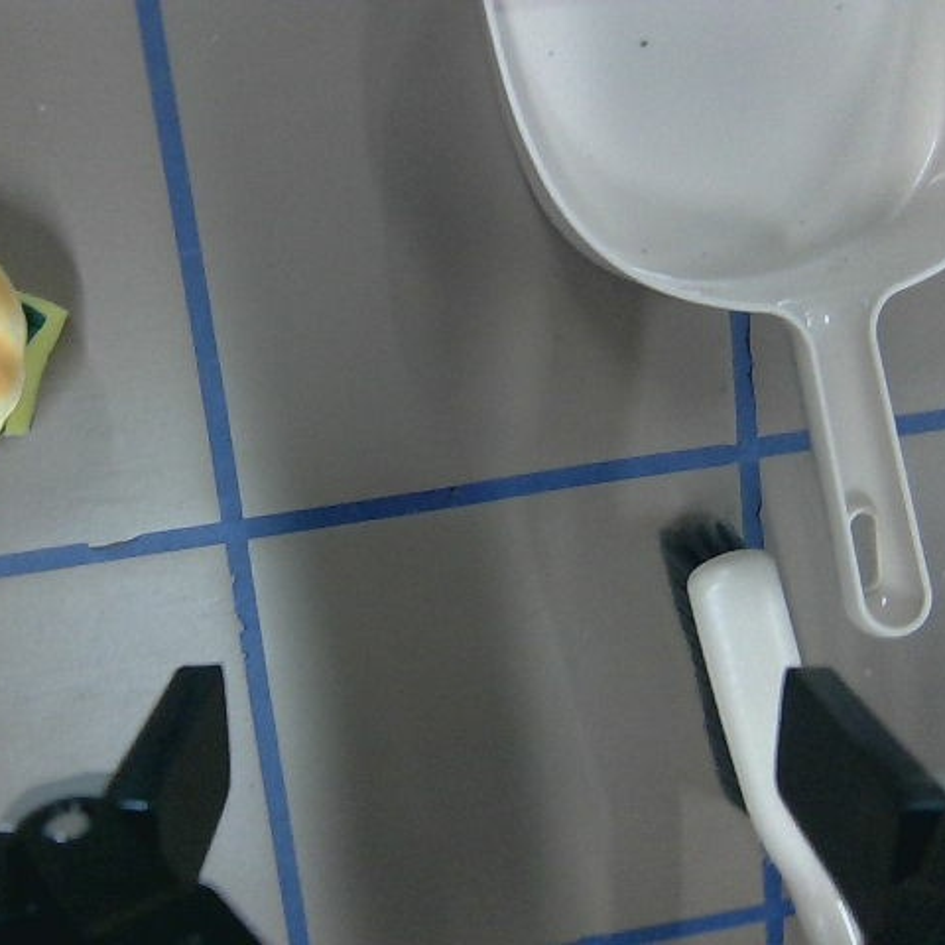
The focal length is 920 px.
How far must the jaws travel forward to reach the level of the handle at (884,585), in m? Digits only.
0.193
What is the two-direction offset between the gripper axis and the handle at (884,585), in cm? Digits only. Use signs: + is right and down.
[15.7, 4.6]
